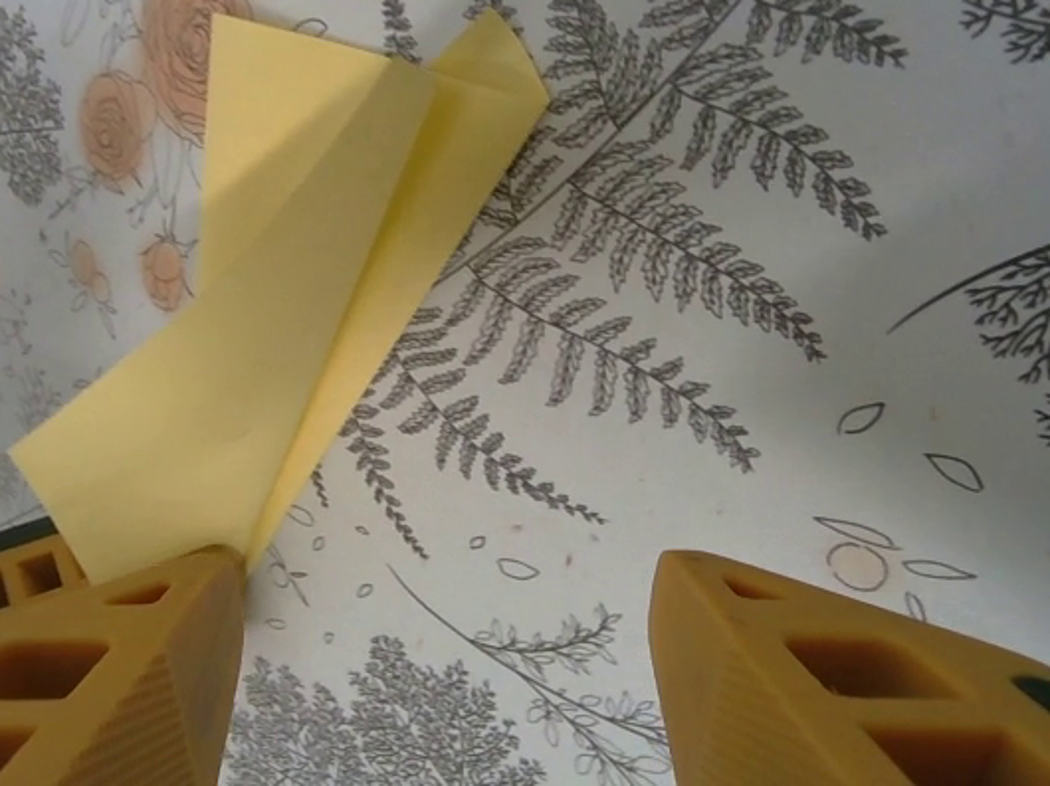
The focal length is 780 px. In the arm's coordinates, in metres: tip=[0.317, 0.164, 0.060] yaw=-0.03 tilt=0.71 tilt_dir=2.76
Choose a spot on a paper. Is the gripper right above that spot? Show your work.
Paper: at (353, 167)
Going straight down, the gripper lands at: (620, 466)
Gap right in the image ≈ -0.041 m
Gap up in the image ≈ 0.048 m
Image right, in the arm's axes = (cos(yaw), sin(yaw)) = (cos(-0.03), sin(-0.03)) = (1.000, -0.030)
Image up, in the arm's axes = (-sin(yaw), cos(yaw)) = (0.030, 1.000)
Move = gap right × image right + gap up × image up = -0.041 × (1.000, -0.030) + 0.048 × (0.030, 1.000) = (-0.040, 0.049) m
New position = tip + move = (0.317, 0.164) + (-0.040, 0.049) = (0.277, 0.213) m
Distance to move = √((-0.040)² + 0.049²) = 0.063 m
Lined up (within 0.02 m)? 0.063 ≥ 0.02, so no
